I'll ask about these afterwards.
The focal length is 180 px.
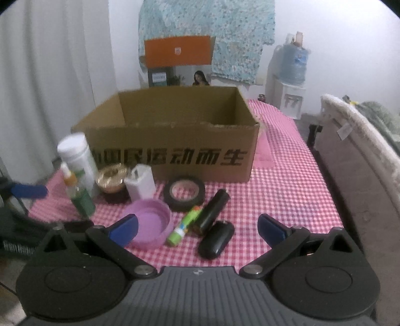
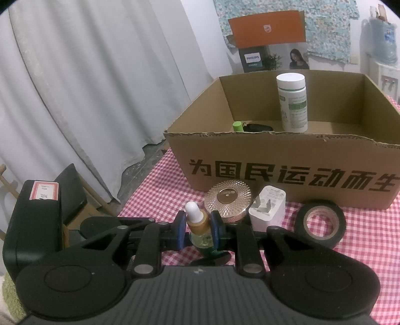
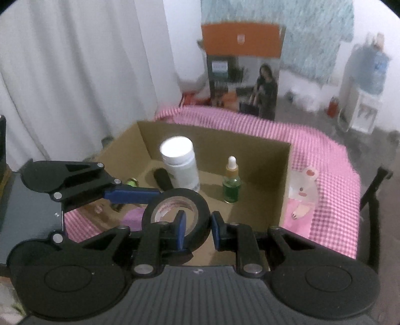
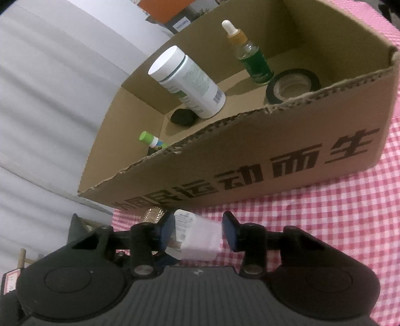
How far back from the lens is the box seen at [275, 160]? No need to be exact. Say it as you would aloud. One hundred four millimetres
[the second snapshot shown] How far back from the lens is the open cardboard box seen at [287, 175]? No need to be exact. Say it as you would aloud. One hundred ninety-three millimetres
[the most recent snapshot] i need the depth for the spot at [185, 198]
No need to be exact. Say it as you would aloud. One hundred seventy-four millimetres
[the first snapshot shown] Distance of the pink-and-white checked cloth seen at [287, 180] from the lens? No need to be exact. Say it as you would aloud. Three hundred eighteen millimetres
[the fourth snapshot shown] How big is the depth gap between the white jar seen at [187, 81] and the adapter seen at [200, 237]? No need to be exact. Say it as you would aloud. Seventy-one millimetres
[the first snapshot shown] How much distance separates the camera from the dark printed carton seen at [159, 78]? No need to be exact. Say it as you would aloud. One thousand one hundred forty-six millimetres
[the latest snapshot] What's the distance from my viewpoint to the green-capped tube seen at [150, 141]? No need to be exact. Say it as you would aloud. Two hundred forty-eight millimetres
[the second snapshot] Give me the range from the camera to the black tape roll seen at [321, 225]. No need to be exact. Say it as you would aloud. One hundred eighty-six millimetres
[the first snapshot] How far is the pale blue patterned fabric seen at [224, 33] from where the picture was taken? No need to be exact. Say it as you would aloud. One thousand four hundred five millimetres
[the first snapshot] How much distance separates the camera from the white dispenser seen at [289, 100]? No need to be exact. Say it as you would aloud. One thousand five hundred twelve millimetres
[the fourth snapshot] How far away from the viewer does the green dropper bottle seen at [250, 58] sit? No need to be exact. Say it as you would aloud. One hundred ninety-three millimetres
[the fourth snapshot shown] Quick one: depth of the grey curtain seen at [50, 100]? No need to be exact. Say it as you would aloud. Eight hundred thirty millimetres
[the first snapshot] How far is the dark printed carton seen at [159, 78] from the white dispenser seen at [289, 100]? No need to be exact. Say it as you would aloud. One thousand one hundred sixty-five millimetres
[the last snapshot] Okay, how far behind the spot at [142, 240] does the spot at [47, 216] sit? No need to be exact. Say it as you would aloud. Six hundred ninety-three millimetres
